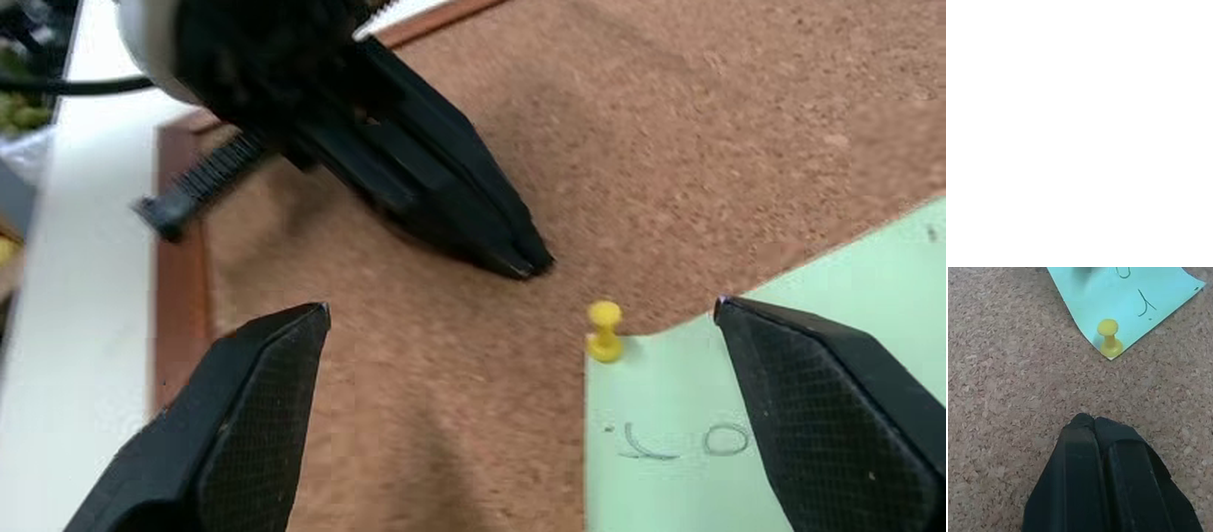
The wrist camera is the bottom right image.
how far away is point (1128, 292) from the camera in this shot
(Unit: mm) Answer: 136 mm.
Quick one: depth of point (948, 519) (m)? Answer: 0.095 m.
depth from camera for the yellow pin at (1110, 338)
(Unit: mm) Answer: 115 mm.
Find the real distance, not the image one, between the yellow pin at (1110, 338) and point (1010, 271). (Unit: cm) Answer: 6.1 cm.
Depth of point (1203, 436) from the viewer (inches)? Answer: 4.2 in.
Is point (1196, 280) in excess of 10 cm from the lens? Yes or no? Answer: Yes.
